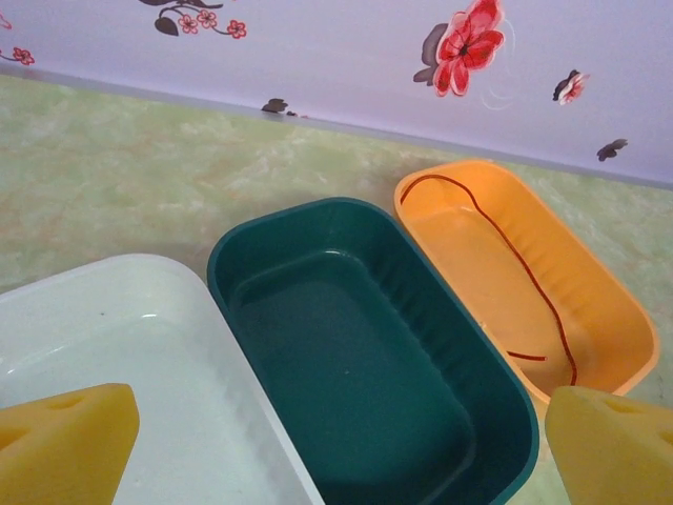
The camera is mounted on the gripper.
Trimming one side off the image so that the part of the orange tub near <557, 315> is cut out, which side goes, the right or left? right
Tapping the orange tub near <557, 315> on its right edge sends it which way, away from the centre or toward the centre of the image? toward the centre
